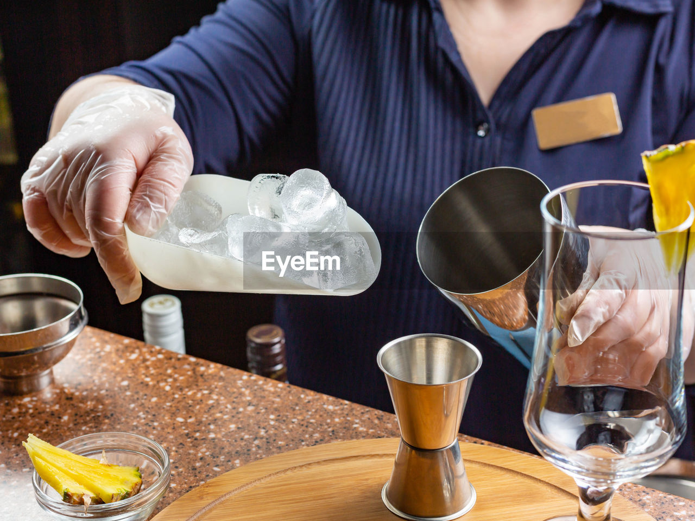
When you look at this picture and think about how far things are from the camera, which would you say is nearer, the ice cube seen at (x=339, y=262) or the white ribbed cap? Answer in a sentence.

Between the white ribbed cap and the ice cube seen at (x=339, y=262), the nearer to the camera turns out to be the ice cube.

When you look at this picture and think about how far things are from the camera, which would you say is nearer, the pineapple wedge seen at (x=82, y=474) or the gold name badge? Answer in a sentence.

Between the gold name badge and the pineapple wedge seen at (x=82, y=474), the nearer to the camera turns out to be the pineapple wedge.

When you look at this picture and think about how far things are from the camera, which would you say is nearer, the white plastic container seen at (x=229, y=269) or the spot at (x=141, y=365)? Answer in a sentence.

Between the spot at (x=141, y=365) and the white plastic container seen at (x=229, y=269), the nearer to the camera turns out to be the white plastic container seen at (x=229, y=269).

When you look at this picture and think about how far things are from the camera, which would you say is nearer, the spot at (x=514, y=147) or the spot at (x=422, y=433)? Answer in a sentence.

Between the spot at (x=422, y=433) and the spot at (x=514, y=147), the nearer to the camera turns out to be the spot at (x=422, y=433).

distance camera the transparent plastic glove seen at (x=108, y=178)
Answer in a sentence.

In camera coordinates, the transparent plastic glove seen at (x=108, y=178) has a depth of 0.577 metres.

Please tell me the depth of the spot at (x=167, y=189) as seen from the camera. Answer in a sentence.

The distance between the camera and the spot at (x=167, y=189) comes out to 0.585 metres.

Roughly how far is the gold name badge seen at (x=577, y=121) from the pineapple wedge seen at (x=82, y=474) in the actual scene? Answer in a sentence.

The vector from the gold name badge seen at (x=577, y=121) to the pineapple wedge seen at (x=82, y=474) has a length of 0.437 metres.

